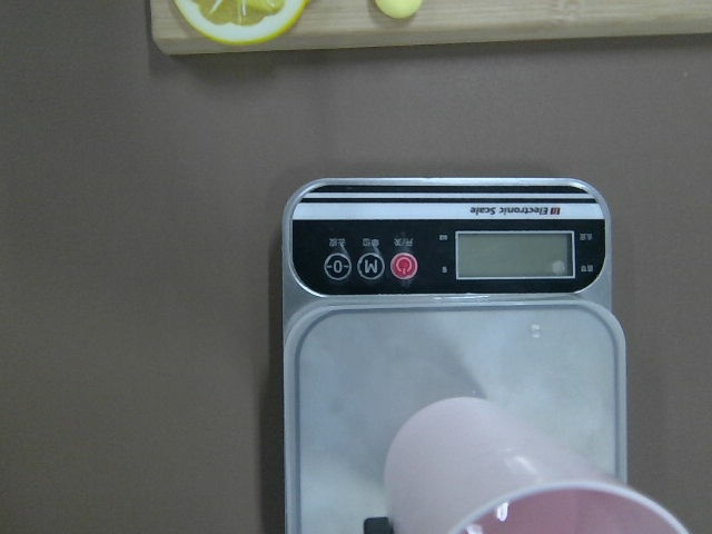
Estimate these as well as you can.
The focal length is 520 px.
(1) From where this photo was taken, how far away is the point at (116, 26), in inches? A rough figure will do.
Solution: about 9 inches
(2) Tell me how far into the scene the point at (67, 86) sits, measured from the camera. Answer in inches. A rough figure will do.
Solution: about 9 inches
(3) Report the depth value at the point at (338, 150). Answer in inches. A rough figure will do.
Solution: about 10 inches
